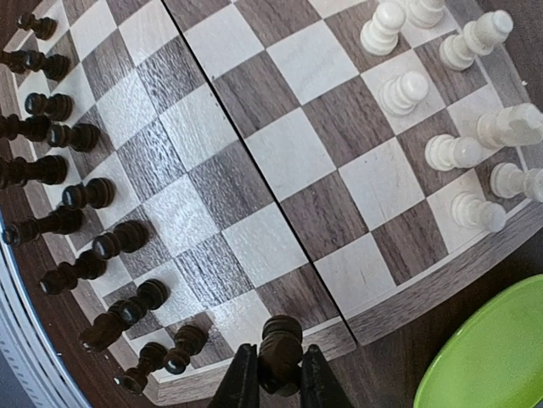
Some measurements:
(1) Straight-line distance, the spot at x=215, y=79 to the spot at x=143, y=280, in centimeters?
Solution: 10.5 centimeters
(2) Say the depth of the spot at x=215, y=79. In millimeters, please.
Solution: 118 millimeters
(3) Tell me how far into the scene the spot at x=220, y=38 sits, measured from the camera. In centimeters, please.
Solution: 11.5 centimeters
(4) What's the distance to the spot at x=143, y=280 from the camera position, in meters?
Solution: 0.136 meters
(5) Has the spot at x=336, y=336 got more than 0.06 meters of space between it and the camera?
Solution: yes
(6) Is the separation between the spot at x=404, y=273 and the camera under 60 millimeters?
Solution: no
